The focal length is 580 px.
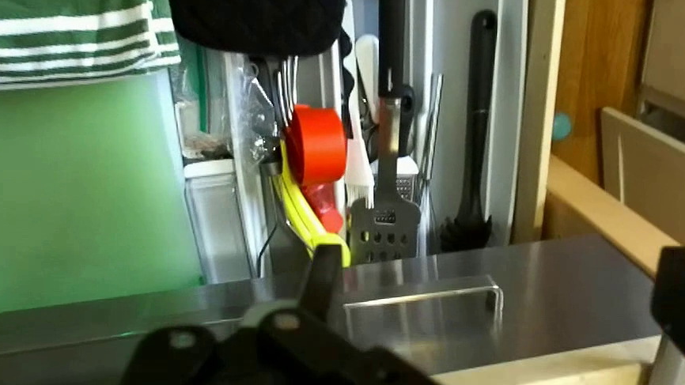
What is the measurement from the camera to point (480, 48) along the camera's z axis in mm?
681

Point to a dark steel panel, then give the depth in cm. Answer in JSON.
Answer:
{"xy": [573, 288], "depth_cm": 50.4}

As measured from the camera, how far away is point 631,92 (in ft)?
3.88

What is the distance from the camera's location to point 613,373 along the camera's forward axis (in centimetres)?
41.6

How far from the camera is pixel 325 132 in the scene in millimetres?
632

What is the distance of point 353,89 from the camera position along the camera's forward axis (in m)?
0.68

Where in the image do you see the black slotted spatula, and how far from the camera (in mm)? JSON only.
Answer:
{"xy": [390, 126], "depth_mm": 684}

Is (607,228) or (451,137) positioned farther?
(451,137)

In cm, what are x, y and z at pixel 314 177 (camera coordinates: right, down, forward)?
(-3.0, -1.7, 65.0)

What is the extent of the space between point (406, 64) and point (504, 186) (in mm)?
201

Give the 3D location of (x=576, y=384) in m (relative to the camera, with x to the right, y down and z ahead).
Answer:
(0.173, 0.142, 0.415)

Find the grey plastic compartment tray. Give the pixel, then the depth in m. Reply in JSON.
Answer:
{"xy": [516, 75], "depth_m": 0.680}

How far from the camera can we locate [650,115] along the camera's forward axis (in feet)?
3.90

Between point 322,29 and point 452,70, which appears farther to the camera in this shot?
point 452,70

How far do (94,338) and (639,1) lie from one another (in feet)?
3.71

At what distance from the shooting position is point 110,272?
695mm

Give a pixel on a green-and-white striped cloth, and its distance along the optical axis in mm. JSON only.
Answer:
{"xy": [11, 4], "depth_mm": 518}

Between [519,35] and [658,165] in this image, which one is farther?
[658,165]

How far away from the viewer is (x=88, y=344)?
472 millimetres

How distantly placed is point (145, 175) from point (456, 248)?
39.9 cm

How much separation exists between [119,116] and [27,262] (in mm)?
201
